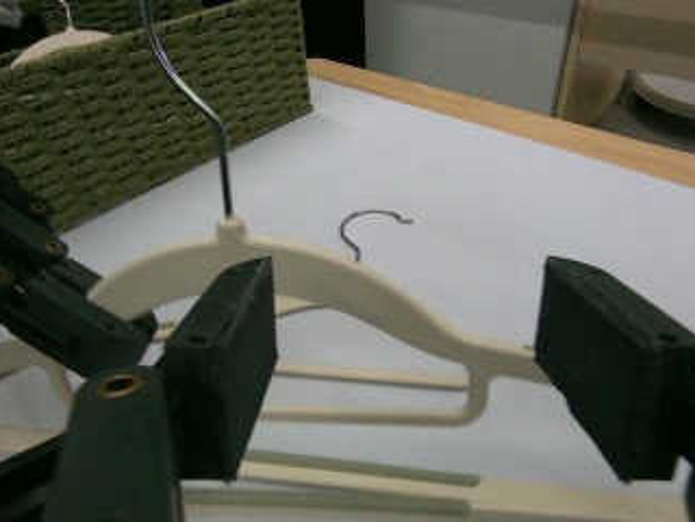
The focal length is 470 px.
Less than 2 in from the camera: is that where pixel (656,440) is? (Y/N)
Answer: N
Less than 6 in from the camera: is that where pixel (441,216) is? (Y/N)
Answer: N
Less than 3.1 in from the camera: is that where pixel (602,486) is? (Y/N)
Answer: N
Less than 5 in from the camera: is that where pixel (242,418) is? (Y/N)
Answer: Y
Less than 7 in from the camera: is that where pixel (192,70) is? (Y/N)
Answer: N
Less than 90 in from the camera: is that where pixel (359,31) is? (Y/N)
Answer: Y
